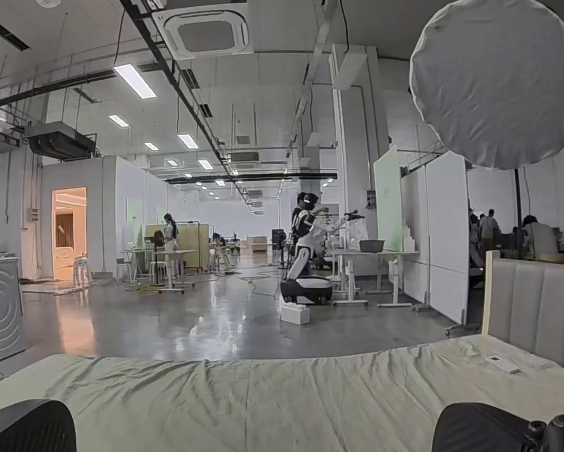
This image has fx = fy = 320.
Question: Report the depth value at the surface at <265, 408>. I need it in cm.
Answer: Approximately 79.0 centimetres.

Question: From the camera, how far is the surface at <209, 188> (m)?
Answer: Approximately 7.805 metres.

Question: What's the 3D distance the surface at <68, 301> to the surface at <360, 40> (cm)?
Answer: Approximately 750.8 centimetres.

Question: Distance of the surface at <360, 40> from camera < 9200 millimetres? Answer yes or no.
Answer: Yes.

